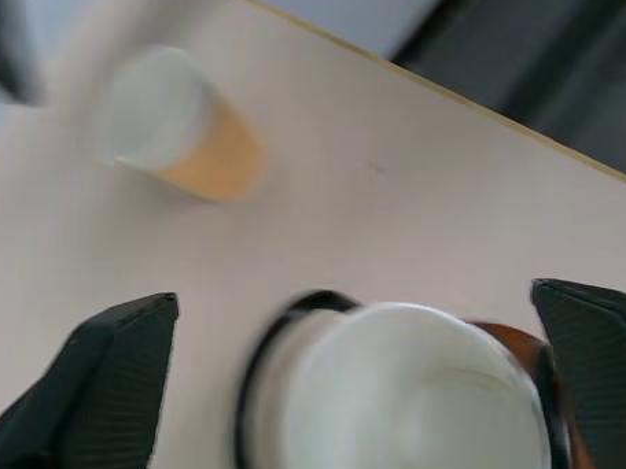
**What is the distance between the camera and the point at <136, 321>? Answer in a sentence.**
The camera sees the point at <136, 321> at a depth of 83 mm.

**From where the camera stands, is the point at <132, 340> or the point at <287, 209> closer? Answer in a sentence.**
The point at <132, 340> and the point at <287, 209> differ in depth, and the closer of them is the point at <132, 340>.

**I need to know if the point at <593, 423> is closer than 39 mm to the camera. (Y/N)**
N

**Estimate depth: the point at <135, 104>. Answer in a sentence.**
The camera is separated from the point at <135, 104> by 290 mm.

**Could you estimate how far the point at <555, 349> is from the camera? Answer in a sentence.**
In this image, the depth of the point at <555, 349> is roughly 97 mm.

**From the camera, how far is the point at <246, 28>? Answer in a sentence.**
Relative to the camera, the point at <246, 28> sits at a depth of 370 mm.

